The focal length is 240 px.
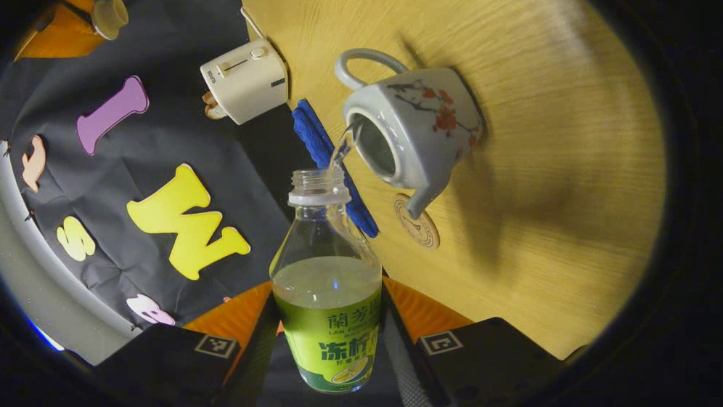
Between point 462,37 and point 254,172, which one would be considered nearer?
point 462,37

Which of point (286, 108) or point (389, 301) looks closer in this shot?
point (389, 301)

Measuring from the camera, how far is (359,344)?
0.344 ft

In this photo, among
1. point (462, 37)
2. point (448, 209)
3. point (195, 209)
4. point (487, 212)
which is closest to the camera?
point (462, 37)

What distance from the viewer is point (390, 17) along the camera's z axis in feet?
0.368

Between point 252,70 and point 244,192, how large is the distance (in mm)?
355

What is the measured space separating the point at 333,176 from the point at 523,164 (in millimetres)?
114

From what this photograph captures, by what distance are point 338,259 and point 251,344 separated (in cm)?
5.9

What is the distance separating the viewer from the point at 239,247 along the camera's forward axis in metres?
0.578

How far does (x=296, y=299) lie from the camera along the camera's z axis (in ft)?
0.317

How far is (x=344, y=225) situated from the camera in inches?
4.42

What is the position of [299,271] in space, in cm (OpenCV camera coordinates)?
(-2.8, 3.7, 10.2)

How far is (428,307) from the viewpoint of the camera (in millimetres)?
101

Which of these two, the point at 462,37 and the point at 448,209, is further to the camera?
the point at 448,209

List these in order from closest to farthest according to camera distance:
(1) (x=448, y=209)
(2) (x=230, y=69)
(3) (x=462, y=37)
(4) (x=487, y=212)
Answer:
(3) (x=462, y=37)
(4) (x=487, y=212)
(1) (x=448, y=209)
(2) (x=230, y=69)

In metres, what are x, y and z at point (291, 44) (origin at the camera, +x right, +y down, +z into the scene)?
(-0.099, -0.282, 0.271)

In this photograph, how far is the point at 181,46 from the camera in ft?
1.072

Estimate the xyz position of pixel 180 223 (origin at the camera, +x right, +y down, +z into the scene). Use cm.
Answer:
(-49.7, 7.5, 50.1)

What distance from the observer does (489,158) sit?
0.448 ft

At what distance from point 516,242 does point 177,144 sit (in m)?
0.702

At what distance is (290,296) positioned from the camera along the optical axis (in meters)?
0.098

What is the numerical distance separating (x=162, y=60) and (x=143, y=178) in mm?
388

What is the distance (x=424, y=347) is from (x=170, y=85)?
0.755 metres
